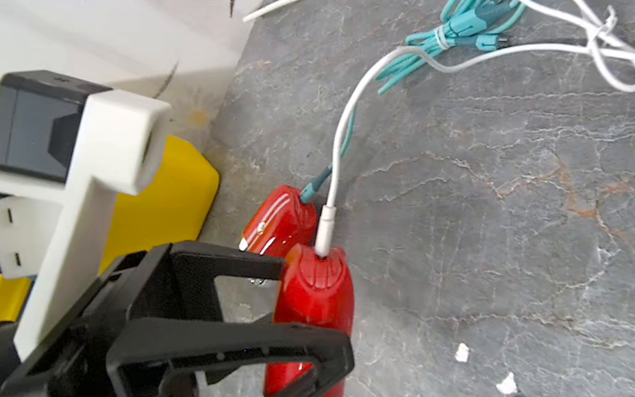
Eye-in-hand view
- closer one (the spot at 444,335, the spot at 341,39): The spot at 444,335
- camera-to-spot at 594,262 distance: 7.3 inches
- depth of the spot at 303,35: 18.8 inches
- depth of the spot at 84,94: 6.7 inches
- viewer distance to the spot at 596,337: 7.0 inches
